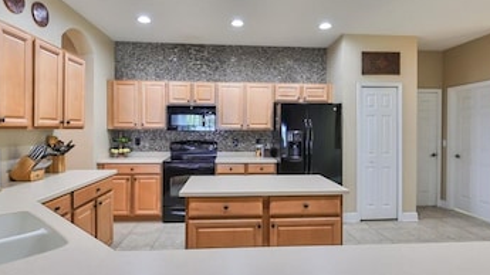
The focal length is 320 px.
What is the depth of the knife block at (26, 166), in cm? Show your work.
Opposite edges: (9, 172), (45, 172)
Real size ≈ 30.4 cm
Size in the image = 45 - 9 = 36 px
Depth = focal length * real size / size in the image = 320 * 30.4 / 36 = 270.2 cm
